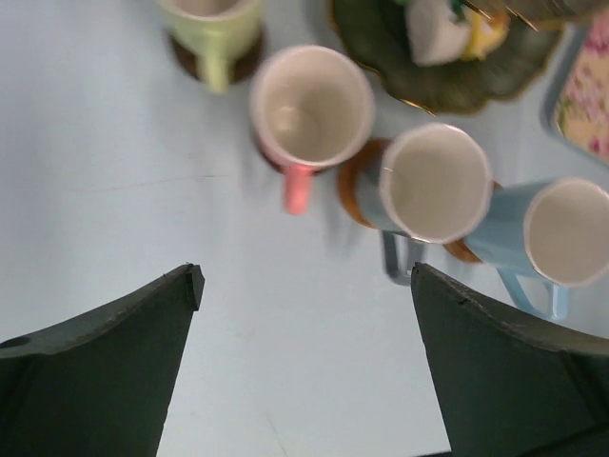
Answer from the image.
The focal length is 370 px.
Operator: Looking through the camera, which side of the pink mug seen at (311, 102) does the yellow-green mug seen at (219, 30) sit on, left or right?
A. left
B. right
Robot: A
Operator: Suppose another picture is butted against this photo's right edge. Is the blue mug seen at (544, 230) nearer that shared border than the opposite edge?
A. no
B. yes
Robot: B
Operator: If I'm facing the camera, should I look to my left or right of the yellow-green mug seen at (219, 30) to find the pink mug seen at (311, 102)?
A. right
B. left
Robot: B
